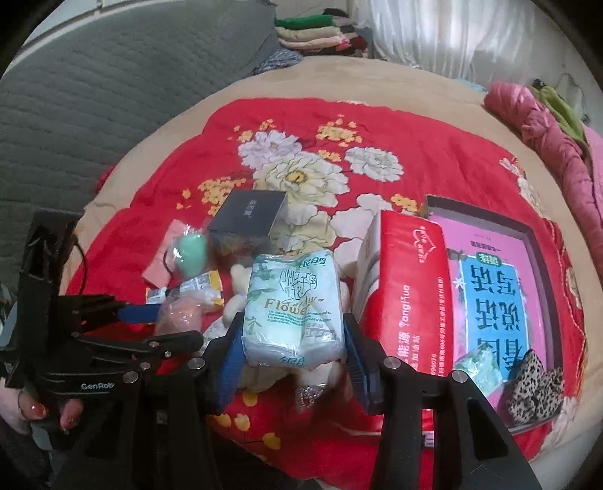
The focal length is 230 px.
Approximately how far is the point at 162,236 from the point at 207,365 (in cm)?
30.3

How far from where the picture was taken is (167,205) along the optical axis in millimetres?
358

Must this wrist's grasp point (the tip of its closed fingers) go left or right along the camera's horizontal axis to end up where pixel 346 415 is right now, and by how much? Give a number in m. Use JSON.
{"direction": "right", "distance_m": 0.030}

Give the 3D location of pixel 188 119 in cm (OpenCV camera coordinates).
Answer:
(-36.0, -46.0, 61.2)

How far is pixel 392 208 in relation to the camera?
1.007 feet

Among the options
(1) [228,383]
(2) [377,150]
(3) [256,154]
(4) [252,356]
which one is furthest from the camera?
(3) [256,154]

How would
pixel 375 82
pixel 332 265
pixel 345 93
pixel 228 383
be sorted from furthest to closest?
1. pixel 375 82
2. pixel 345 93
3. pixel 332 265
4. pixel 228 383

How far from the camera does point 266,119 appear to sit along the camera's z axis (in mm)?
502

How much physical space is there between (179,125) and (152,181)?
337 mm

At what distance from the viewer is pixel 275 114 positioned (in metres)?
0.511

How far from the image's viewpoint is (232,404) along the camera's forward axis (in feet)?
0.604

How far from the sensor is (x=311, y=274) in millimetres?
134

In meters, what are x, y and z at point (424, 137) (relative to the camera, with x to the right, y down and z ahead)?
(0.295, -0.279, 0.426)

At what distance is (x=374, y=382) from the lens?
0.070m

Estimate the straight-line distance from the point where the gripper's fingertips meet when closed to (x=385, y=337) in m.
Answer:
0.057

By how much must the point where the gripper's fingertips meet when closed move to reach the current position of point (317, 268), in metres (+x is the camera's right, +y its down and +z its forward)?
(0.011, -0.030, 0.008)

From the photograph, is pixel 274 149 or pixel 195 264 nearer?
pixel 195 264

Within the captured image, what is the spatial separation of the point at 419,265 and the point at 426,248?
0.020 m

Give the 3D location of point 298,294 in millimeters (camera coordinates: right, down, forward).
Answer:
(1, 20, 124)

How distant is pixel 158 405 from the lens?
59 millimetres

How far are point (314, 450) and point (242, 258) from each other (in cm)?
22.0

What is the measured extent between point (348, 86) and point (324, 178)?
0.626m

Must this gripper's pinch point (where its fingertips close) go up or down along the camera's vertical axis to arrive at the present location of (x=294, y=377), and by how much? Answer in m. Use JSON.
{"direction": "down", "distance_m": 0.063}

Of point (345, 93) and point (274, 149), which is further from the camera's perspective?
point (345, 93)

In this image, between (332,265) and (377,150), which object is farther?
(377,150)

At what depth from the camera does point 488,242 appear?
0.261 m

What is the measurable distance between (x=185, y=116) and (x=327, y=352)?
0.861m
